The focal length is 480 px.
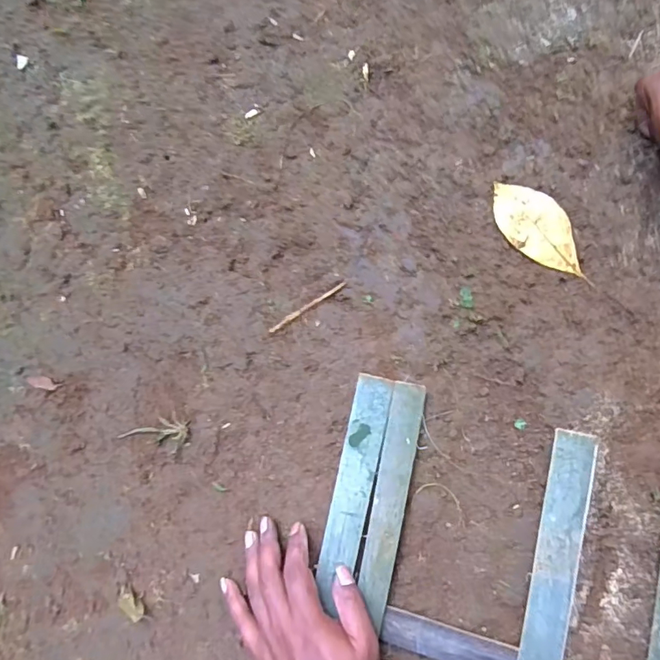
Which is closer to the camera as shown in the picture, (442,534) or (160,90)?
(442,534)

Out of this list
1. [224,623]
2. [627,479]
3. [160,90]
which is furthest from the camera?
[160,90]

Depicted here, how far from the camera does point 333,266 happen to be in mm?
461

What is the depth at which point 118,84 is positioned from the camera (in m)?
0.51

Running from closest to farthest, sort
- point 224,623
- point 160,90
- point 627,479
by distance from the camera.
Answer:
point 627,479 < point 224,623 < point 160,90

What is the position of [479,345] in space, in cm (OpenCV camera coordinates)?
(13.5, 1.4, 43.9)

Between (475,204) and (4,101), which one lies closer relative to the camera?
(475,204)

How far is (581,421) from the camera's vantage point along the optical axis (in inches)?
16.41

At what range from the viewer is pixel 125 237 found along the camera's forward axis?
1.616 feet

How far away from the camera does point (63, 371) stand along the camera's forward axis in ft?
1.64

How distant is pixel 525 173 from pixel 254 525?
41.3cm

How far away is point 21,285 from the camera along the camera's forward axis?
51.1 centimetres

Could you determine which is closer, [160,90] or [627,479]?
[627,479]

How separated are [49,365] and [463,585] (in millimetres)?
457

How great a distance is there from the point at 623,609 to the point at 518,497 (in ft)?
0.39

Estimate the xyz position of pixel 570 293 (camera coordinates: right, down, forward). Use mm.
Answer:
(215, -33, 433)

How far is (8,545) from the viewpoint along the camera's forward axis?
0.50 metres

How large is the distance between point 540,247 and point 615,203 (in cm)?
7.3

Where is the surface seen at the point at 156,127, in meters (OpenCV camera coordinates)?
(-0.179, -0.209, 0.498)

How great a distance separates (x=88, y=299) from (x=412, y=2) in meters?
0.44

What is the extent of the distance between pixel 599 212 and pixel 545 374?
15.0 centimetres

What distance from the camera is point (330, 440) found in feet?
1.49

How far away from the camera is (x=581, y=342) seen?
426mm
